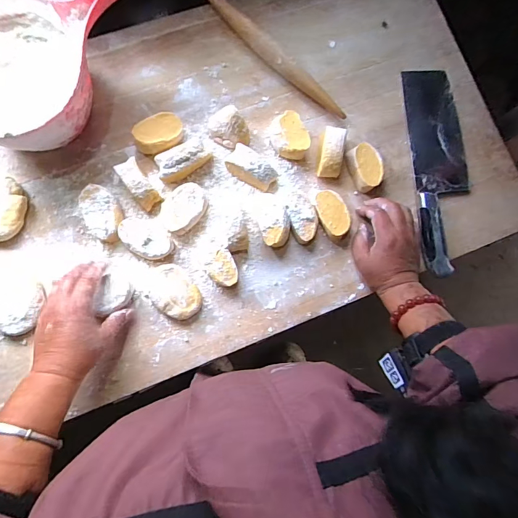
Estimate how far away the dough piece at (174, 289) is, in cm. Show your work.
Edges: (174, 264), (175, 320)
Physical size ≈ 6.7 cm
Size in the image = sqrt((175 - 174)^2 + (320 - 264)^2) = 56 px
Focal length ≈ 380 px
Distance = focal length * physical size / size in the image = 380 * 6.7 / 56 = 45.5 cm
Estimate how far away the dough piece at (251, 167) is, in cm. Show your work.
Edges: (230, 153), (271, 186)
Physical size ≈ 6.5 cm
Size in the image = sqrt((271 - 230)^2 + (186 - 153)^2) = 53 px
Distance = focal length * physical size / size in the image = 380 * 6.5 / 53 = 46.6 cm
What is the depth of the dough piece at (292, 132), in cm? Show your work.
Edges: (290, 110), (290, 160)
Physical size ≈ 6.4 cm
Size in the image = 160 - 110 = 50 px
Distance = focal length * physical size / size in the image = 380 * 6.4 / 50 = 48.6 cm
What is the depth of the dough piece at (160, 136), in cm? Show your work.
Edges: (134, 143), (182, 122)
Physical size ≈ 6.4 cm
Size in the image = sqrt((182 - 134)^2 + (143 - 122)^2) = 52 px
Distance = focal length * physical size / size in the image = 380 * 6.4 / 52 = 46.8 cm
